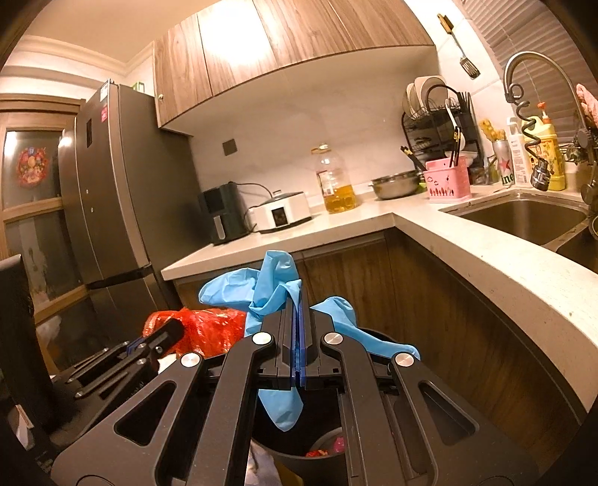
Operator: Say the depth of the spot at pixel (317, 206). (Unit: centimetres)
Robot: 128.4
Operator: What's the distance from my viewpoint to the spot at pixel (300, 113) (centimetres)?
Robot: 120.0
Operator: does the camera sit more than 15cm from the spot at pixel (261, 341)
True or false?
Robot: false
